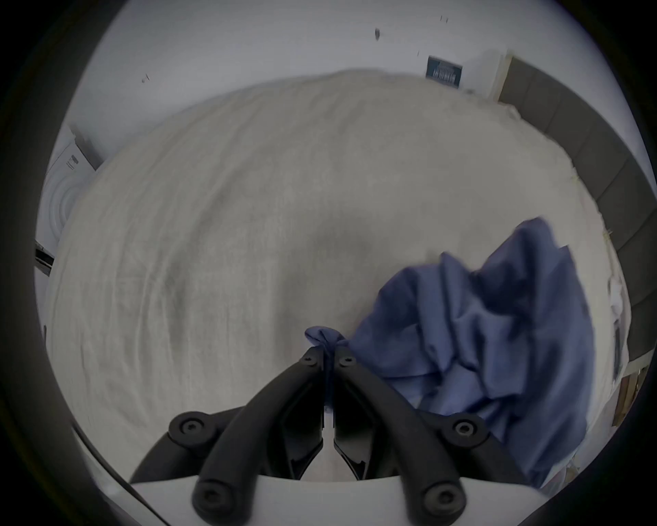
what depth is the spot at (351, 102) at
10.7 in
Which lies at the greater depth: the spot at (223, 211) or the spot at (470, 163)?
the spot at (470, 163)
How much distance lies between the spot at (236, 204) and the spot at (470, 163), point to point?
11.4 in
Straight-line distance, the spot at (313, 210) to the spot at (359, 165)?
3.0 in
Depth-wise, which is further back, the spot at (483, 234) or the spot at (359, 165)?
the spot at (359, 165)
Say the depth of the spot at (236, 204).
6.6 in
Estimate the camera's range to the spot at (313, 210).
6.3 in
